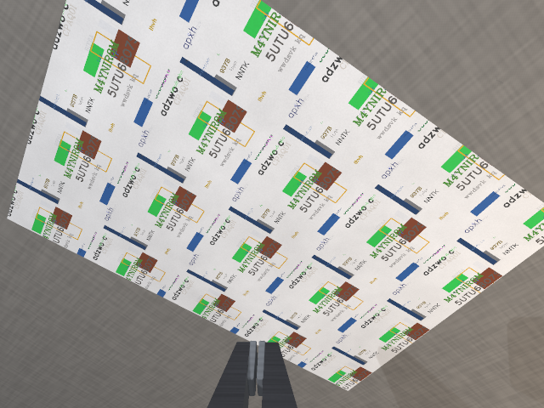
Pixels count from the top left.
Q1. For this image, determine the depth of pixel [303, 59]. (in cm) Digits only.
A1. 18.6

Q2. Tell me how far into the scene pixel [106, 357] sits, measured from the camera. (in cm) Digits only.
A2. 32.8

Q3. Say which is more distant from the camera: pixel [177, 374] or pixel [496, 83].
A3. pixel [177, 374]

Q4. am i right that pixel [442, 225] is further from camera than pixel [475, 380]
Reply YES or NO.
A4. NO

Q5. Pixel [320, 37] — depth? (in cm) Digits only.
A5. 18.0

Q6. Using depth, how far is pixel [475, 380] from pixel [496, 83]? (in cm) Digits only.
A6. 23.3

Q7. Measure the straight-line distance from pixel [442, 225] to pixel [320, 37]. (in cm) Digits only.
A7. 13.2

